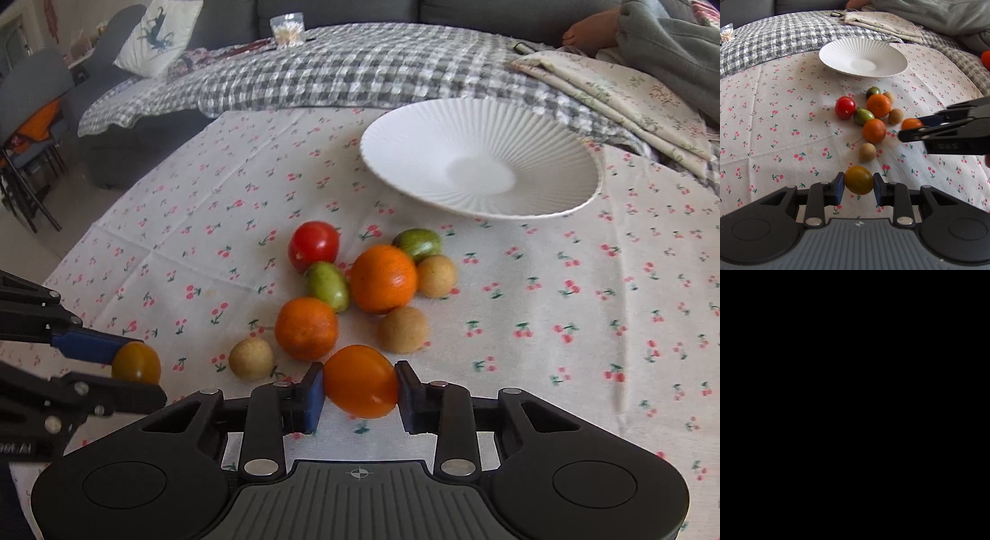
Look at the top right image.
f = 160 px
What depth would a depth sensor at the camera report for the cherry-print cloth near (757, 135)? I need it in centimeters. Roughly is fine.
23 cm
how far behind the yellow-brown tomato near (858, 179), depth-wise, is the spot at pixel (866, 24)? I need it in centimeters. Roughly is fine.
31 cm
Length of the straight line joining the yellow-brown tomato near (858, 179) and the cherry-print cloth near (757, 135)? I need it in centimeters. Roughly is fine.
21 cm
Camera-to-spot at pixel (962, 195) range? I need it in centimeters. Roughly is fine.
19 cm
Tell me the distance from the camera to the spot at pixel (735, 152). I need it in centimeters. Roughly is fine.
21 cm
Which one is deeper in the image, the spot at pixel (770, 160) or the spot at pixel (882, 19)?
the spot at pixel (882, 19)
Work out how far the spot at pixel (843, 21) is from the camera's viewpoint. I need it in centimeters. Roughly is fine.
46 cm
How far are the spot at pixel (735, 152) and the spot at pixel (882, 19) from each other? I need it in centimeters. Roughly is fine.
71 cm
